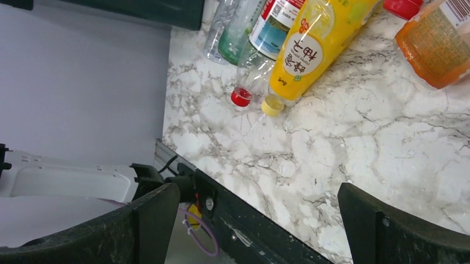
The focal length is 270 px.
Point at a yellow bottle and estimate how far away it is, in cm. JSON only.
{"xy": [329, 22], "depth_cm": 27.9}
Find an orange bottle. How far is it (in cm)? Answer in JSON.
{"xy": [461, 31], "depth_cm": 19.1}
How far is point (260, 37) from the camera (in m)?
0.36
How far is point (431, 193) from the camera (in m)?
0.26
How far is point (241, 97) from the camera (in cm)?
43.5
